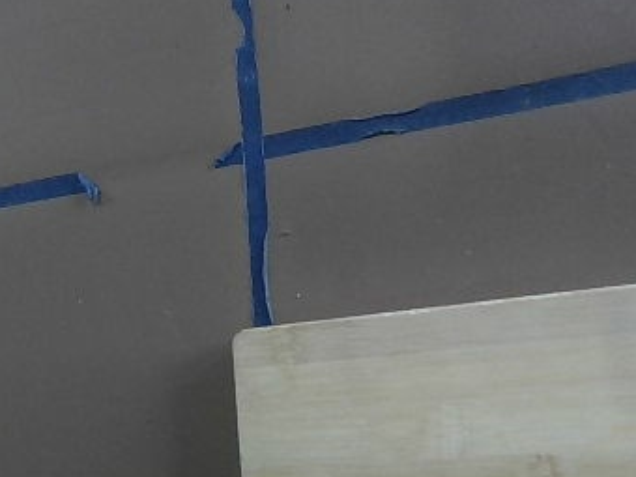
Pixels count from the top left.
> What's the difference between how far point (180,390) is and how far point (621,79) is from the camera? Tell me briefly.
With point (621,79) set to zero depth, point (180,390) sits at 2.4 inches.
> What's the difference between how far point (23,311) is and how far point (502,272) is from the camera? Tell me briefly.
With point (502,272) set to zero depth, point (23,311) sits at 3.5 inches.
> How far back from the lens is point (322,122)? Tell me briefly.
The distance from the camera to point (322,122) is 14.0 inches.
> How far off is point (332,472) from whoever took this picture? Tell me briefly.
The depth of point (332,472) is 12.5 inches.
